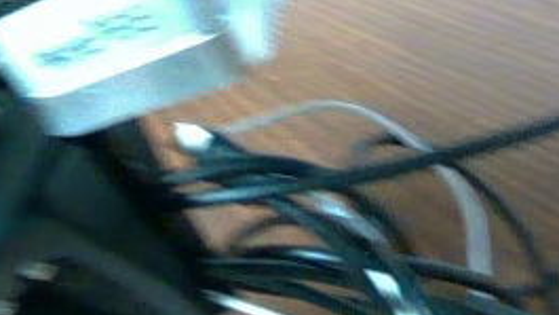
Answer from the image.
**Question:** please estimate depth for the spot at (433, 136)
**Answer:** roughly 35.5 cm

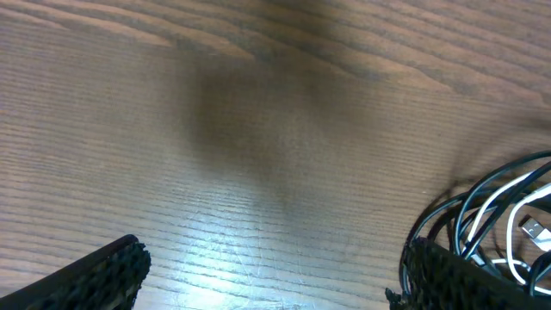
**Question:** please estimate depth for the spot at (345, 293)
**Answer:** roughly 21.8 cm

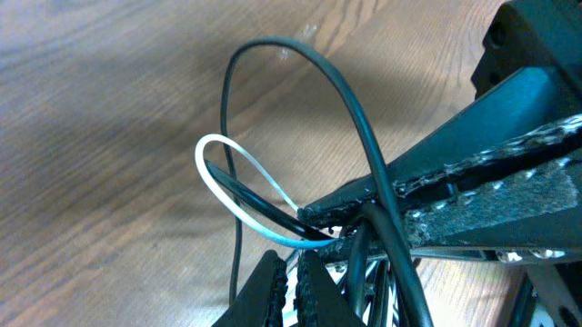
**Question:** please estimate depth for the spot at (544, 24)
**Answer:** roughly 7.8 cm

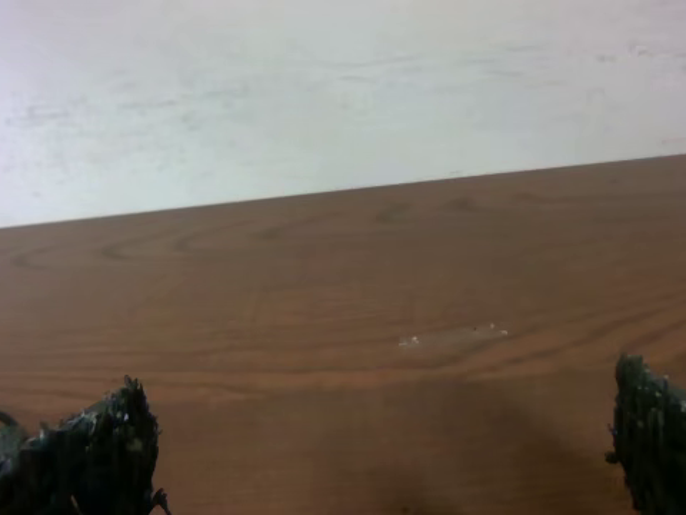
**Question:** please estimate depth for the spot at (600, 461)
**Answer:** roughly 24.6 cm

